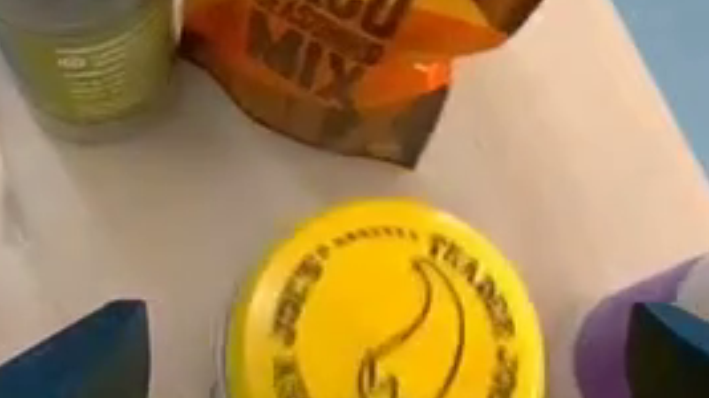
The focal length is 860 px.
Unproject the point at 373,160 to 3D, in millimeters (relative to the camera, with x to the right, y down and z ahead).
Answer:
(5, -11, 249)

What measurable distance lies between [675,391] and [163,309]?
0.16m

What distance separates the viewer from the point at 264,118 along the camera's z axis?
24.1cm

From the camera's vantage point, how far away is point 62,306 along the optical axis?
0.22m

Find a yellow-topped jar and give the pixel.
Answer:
(381, 354)

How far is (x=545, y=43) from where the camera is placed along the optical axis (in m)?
0.27

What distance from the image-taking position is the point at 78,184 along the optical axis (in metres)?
0.23

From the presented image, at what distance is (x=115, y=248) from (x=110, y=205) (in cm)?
1.2

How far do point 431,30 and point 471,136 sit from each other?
82 mm

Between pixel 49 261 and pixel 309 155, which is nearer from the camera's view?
pixel 49 261

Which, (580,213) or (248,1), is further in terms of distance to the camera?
(580,213)

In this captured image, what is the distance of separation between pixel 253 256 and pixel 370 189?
3.9cm

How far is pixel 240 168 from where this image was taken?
242mm

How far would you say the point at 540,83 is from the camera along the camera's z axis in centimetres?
26.7

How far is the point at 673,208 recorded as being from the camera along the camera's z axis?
0.860 ft

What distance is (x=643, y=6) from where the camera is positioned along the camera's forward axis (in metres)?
1.45

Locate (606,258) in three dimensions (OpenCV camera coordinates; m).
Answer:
(0.073, 0.017, 0.254)

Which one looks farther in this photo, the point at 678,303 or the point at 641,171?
the point at 641,171
